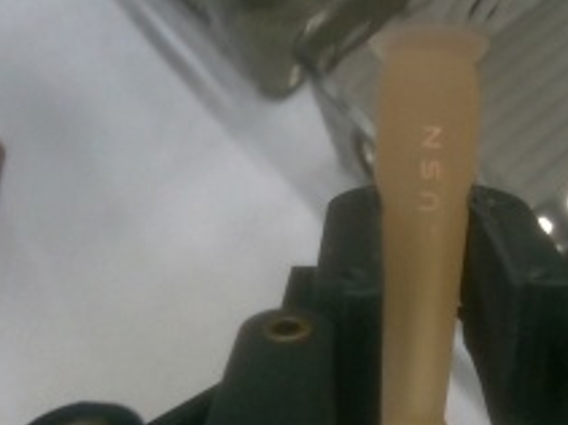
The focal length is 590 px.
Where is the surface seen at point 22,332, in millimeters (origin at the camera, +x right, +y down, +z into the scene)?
(-110, 51, 271)

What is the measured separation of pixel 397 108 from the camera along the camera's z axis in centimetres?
8.3

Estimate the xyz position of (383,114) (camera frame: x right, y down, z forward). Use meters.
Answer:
(0.015, -0.014, 0.085)

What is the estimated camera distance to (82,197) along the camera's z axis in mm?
295

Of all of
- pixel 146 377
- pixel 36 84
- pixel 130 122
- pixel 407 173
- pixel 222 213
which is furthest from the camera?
pixel 36 84

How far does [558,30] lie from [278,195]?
0.15 meters

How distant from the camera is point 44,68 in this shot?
0.34 meters

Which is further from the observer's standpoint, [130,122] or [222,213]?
[130,122]

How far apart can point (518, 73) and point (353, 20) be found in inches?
3.73

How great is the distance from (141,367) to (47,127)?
0.467 feet

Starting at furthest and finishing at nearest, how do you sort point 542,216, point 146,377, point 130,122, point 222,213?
point 130,122
point 222,213
point 146,377
point 542,216

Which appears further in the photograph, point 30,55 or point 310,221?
point 30,55

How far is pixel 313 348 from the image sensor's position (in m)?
0.07

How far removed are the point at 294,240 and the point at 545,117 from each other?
0.402 ft

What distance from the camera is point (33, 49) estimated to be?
34.8 cm

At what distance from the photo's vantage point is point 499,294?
0.07m

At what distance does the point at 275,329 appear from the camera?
0.235 feet

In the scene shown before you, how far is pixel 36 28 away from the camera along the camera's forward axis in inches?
14.00

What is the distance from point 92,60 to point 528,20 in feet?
0.76

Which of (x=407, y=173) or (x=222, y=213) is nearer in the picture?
(x=407, y=173)

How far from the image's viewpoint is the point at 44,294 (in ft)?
0.91

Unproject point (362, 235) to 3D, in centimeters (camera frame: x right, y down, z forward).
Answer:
(1.1, 0.3, 8.2)

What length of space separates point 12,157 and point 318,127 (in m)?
0.16
